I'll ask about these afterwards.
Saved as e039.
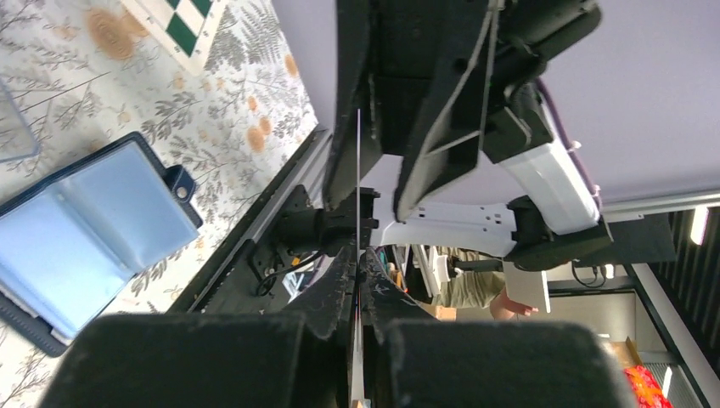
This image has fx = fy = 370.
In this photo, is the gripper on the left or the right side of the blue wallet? Right
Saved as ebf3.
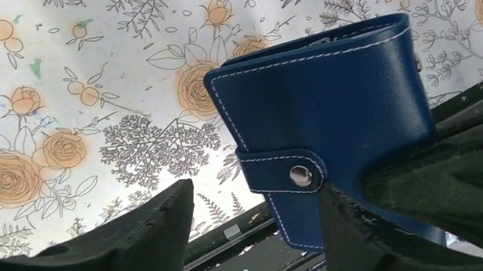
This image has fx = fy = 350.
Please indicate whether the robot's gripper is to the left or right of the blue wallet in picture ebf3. Left
